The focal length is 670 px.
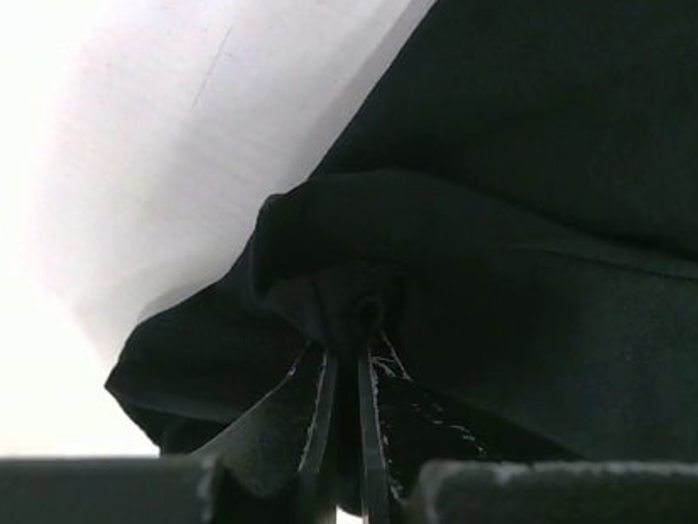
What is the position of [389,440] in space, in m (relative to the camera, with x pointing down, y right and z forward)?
(0.023, 0.005, 0.085)

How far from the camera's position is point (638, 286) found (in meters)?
0.150

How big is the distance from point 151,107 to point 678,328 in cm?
13.4

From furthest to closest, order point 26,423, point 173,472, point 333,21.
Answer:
1. point 26,423
2. point 333,21
3. point 173,472

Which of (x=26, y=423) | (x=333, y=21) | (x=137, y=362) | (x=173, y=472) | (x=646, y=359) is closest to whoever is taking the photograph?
(x=173, y=472)

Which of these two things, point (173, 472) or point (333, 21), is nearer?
point (173, 472)

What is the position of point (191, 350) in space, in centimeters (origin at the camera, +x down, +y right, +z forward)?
(2.3, -4.2, 17.6)

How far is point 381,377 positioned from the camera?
0.111m

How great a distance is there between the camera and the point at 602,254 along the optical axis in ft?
0.483

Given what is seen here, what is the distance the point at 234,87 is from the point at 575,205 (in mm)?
80

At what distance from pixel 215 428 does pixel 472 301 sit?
80mm

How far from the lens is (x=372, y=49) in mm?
137

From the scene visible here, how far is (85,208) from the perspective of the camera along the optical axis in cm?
17.5

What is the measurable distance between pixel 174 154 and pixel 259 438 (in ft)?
0.310

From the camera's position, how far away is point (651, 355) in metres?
0.158

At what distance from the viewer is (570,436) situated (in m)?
0.174

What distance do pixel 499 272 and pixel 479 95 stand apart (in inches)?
1.66

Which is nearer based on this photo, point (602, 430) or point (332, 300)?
point (332, 300)

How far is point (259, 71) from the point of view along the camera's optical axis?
145 mm

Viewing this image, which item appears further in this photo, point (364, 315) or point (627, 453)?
point (627, 453)

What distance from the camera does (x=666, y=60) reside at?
126mm

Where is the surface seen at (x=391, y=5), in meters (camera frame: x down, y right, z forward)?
(-0.051, 0.008, 0.131)

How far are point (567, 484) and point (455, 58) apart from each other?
11.2 cm
